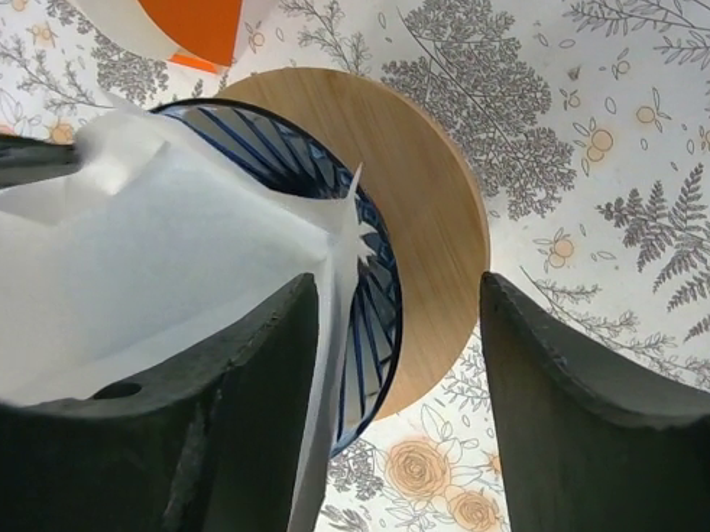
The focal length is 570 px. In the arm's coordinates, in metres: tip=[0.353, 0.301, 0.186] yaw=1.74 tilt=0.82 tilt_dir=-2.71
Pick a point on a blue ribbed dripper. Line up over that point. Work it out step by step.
Blue ribbed dripper: at (368, 281)
Spot straight below the gripper: (418, 270)
Error right in the picture ≈ -0.010 m
Error up in the picture ≈ 0.000 m
Picture right, in the arm's axes = (cos(yaw), sin(yaw)) = (cos(1.74), sin(1.74)) = (-0.168, 0.986)
Picture up, in the arm's axes = (-sin(yaw), cos(yaw)) = (-0.986, -0.168)
Move = error right · picture right + error up · picture up = -0.010 · (-0.168, 0.986) + 0.000 · (-0.986, -0.168) = (0.002, -0.010) m
Goal = tip + move = (0.353, 0.301) + (0.002, -0.010) = (0.355, 0.291) m
Length of the move = √(0.002² + (-0.010)²) = 0.010 m
Already lined up (within 0.02 m)? 0.010 < 0.02, so yes
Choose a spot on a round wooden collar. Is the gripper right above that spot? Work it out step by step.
Round wooden collar: at (433, 194)
Spot straight below the gripper: (418, 270)
Error right in the picture ≈ 0.005 m
Error up in the picture ≈ 0.023 m
Picture right, in the arm's axes = (cos(yaw), sin(yaw)) = (cos(1.74), sin(1.74)) = (-0.168, 0.986)
Picture up, in the arm's axes = (-sin(yaw), cos(yaw)) = (-0.986, -0.168)
Move = error right · picture right + error up · picture up = 0.005 · (-0.168, 0.986) + 0.023 · (-0.986, -0.168) = (-0.024, 0.001) m
Goal = tip + move = (0.353, 0.301) + (-0.024, 0.001) = (0.329, 0.302) m
Length of the move = √((-0.024)² + 0.001²) = 0.024 m
Lined up (within 0.02 m)? 0.024 ≥ 0.02, so no
